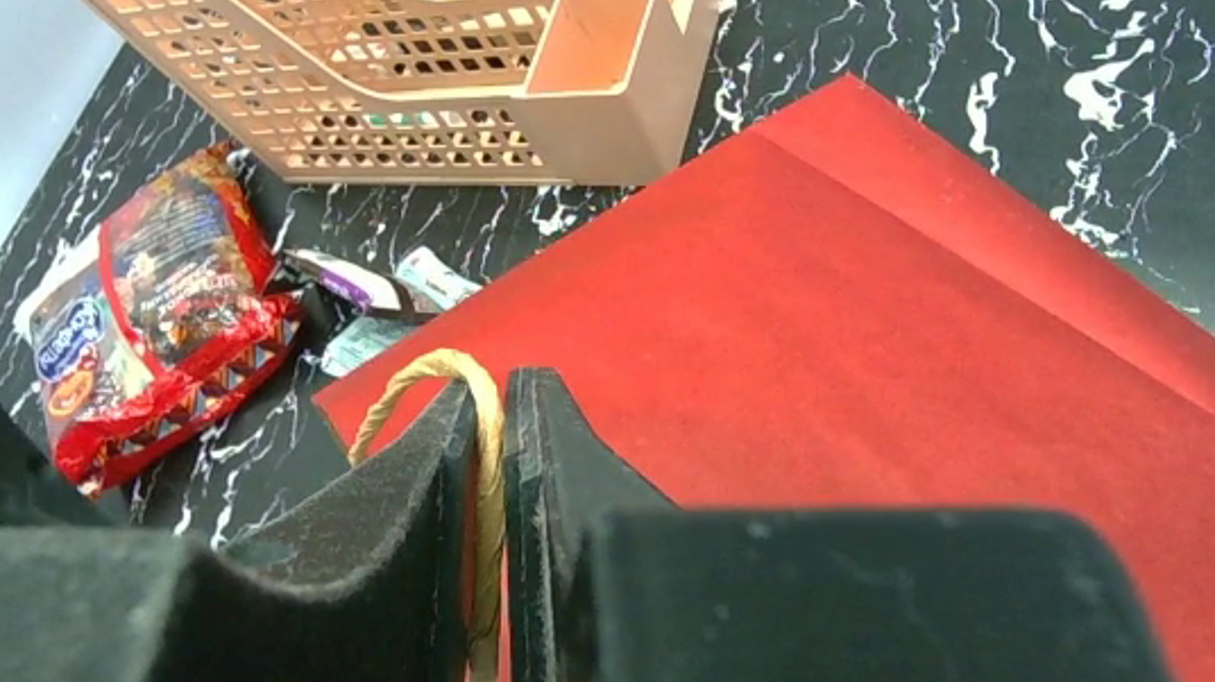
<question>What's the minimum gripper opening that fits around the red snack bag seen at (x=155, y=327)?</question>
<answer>18.0 centimetres or so.</answer>
